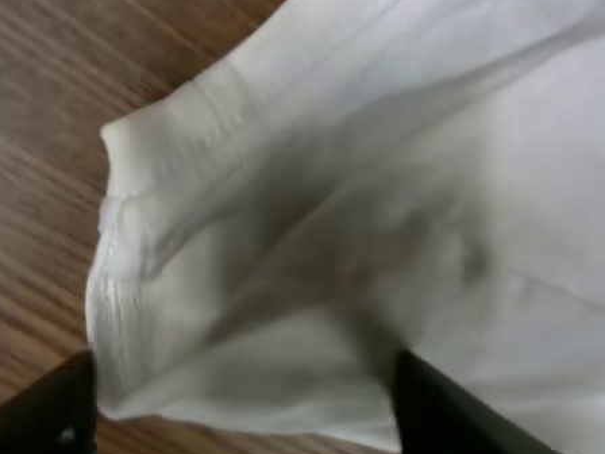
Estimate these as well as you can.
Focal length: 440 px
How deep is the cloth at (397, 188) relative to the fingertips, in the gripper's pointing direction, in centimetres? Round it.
2 centimetres.

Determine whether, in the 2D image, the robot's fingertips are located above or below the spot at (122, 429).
Above.

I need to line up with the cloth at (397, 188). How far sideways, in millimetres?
Right by 33 millimetres.

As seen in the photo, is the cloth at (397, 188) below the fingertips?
No.

